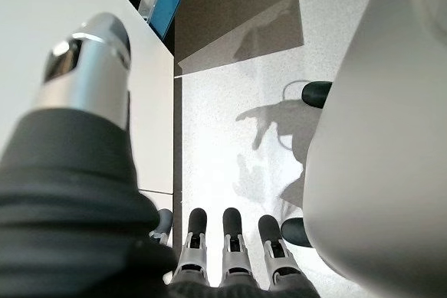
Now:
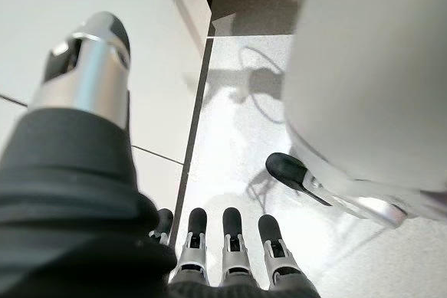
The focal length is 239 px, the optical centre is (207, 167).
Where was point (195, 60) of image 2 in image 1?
[167, 100]
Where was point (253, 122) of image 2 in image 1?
[231, 142]
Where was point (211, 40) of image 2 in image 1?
[179, 79]
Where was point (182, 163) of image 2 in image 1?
[169, 193]
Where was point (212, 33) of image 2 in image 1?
[180, 72]
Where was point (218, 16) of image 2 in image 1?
[182, 57]
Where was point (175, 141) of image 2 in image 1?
[159, 174]
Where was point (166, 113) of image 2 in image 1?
[146, 151]
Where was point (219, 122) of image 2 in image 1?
[201, 148]
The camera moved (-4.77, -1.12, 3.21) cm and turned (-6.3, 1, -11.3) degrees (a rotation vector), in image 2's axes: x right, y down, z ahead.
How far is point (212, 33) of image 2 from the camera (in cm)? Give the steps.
In image 1: (180, 72)
Lens distortion: small
Corrected for the turn = (180, 72) rotated by (6.3, -1, 11.3) degrees = (197, 36)
Disparity in x = 197 - 212 = -15 px
Pixels from centre = 197 - 207 = -10 px
Depth = (focal length * move right - pixels from centre * move ahead) / disparity = (239 * (-4.77) - (-10) * 3.21) / (-15) = (-1140.03 - (-32.1)) / (-15) = -1107.93 / (-15) = 73.9 cm
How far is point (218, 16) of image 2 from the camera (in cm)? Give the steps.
In image 1: (182, 57)
Lens distortion: too large to triangulate
Depth by eye ~ 74.1 cm
